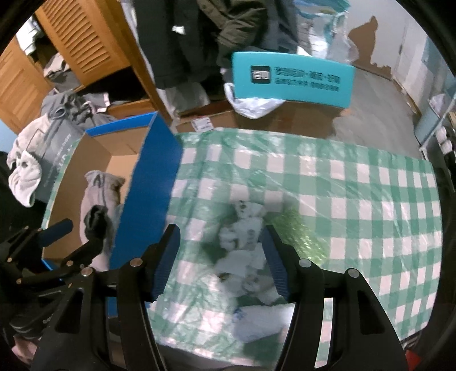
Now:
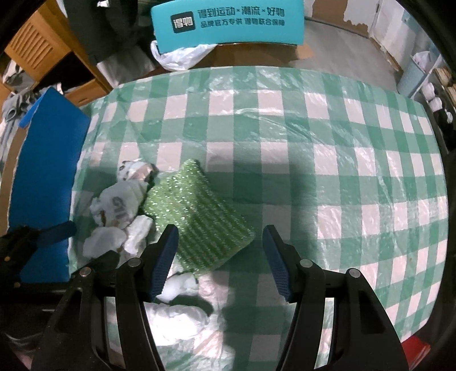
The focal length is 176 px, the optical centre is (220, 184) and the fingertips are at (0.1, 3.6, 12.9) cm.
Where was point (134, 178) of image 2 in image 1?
[258, 216]
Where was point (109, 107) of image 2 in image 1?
[212, 147]
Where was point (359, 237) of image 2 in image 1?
[381, 258]
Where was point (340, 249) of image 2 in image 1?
[370, 265]
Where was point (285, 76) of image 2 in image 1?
[347, 150]
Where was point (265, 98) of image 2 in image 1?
[334, 166]
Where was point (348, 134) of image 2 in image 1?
[379, 193]
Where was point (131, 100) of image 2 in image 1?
[234, 147]
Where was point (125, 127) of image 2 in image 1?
[233, 171]
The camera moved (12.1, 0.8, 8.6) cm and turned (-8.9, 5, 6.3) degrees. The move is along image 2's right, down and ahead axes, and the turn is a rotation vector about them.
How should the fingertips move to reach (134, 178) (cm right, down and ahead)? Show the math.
In image 1: (258, 216)
Lens distortion: too large to triangulate
Estimated depth ≈ 16.6 cm
Right of the camera ≈ -8.9 cm
Down from the camera ≈ -0.7 cm
From the fingertips = (right, down, depth) - fingertips = (-8.9, -0.7, 16.6) - (0.1, 3.6, 12.9) = (-9.0, -4.3, 3.7) cm
Between the fingers? no
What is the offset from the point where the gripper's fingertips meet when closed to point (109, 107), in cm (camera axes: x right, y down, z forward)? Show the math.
In image 1: (212, 147)
Lens distortion: too large to triangulate
Estimated depth ≈ 21.6 cm
Right of the camera ≈ -17.5 cm
Down from the camera ≈ -12.1 cm
From the fingertips = (right, down, depth) - fingertips = (-17.5, -12.1, 21.6) - (0.1, 3.6, 12.9) = (-17.6, -15.7, 8.7) cm
Between the fingers? no
